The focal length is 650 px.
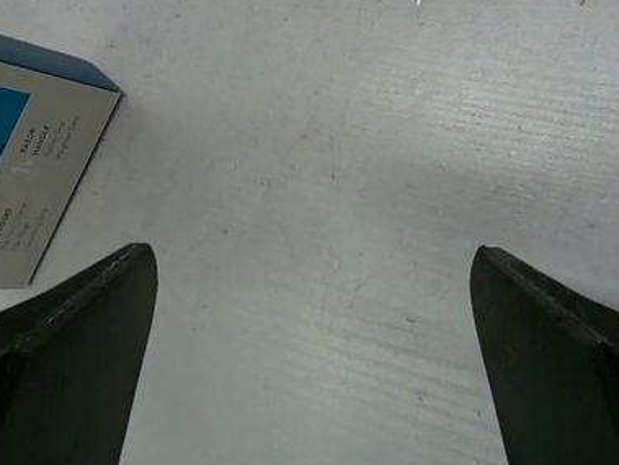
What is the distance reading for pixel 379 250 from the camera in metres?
0.219

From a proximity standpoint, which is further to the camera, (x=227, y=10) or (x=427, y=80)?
(x=227, y=10)

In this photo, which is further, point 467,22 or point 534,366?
point 467,22

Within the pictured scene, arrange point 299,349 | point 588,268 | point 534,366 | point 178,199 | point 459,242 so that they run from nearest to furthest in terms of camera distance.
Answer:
point 534,366, point 588,268, point 459,242, point 299,349, point 178,199

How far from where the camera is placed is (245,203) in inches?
9.81

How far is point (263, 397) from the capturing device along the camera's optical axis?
24.4 centimetres

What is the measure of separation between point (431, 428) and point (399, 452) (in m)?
0.015

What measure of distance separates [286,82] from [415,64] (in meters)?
0.052

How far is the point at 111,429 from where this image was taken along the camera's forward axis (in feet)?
0.403

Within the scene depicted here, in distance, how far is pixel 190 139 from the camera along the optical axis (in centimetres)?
26.5

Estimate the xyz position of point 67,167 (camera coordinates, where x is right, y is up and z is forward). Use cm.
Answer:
(-10.9, 3.0, 28.9)

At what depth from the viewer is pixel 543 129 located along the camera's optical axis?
19.1cm

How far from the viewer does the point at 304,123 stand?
23.5 cm

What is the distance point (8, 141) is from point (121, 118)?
4.9cm

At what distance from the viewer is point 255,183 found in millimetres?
247

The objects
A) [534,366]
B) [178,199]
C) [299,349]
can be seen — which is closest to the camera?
[534,366]

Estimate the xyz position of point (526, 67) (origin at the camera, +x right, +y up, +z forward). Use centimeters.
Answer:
(6.7, 5.1, 19.3)

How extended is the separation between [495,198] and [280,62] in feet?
0.321

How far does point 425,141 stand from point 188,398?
140 millimetres

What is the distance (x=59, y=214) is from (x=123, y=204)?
3.9 centimetres

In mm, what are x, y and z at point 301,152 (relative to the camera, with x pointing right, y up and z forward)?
(-3, 30, 236)

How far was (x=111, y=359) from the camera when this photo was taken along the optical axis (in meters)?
0.121
